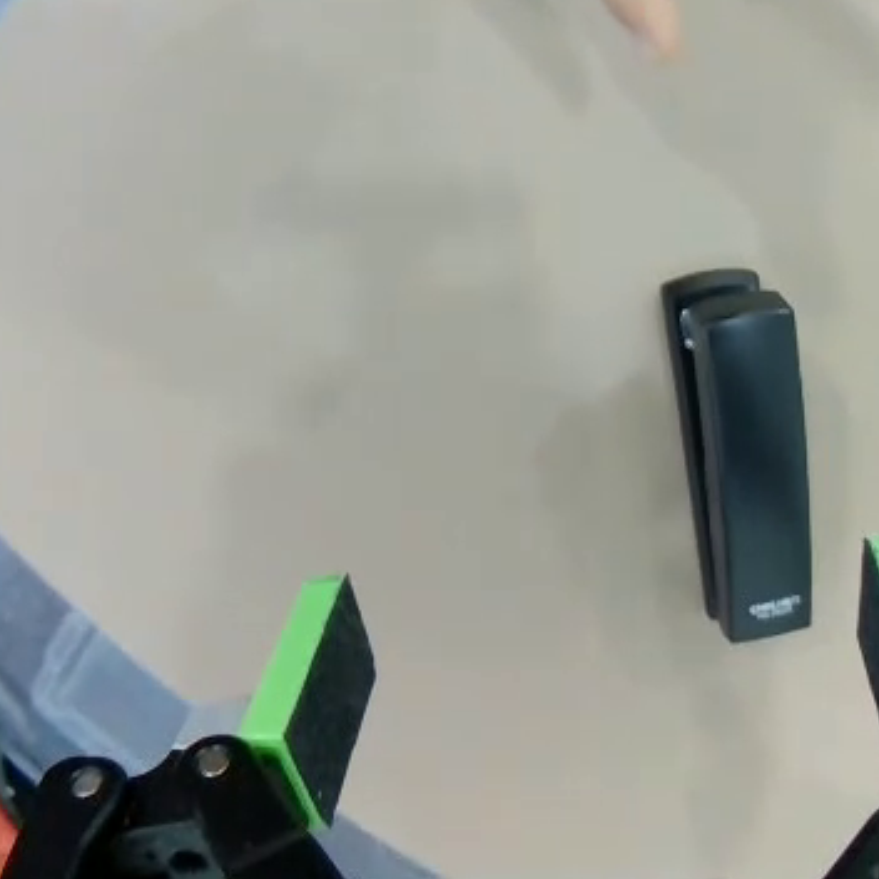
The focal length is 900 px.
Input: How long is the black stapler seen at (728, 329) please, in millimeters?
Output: 120mm
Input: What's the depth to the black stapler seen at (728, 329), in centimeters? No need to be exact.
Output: 25cm
